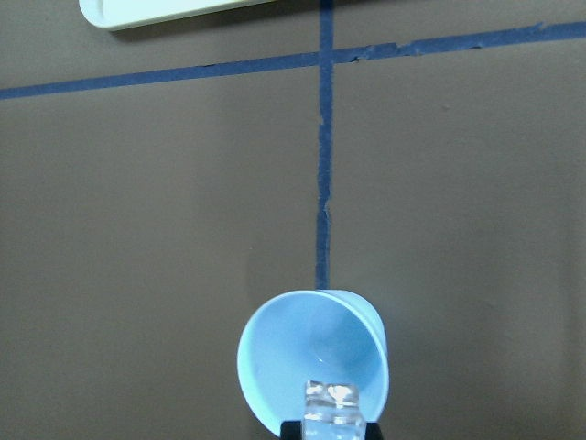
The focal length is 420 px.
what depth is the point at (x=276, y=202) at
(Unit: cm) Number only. 30.7
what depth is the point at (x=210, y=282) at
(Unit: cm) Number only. 32.2
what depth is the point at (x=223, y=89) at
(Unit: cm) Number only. 32.4
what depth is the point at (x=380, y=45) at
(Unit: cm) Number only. 28.7
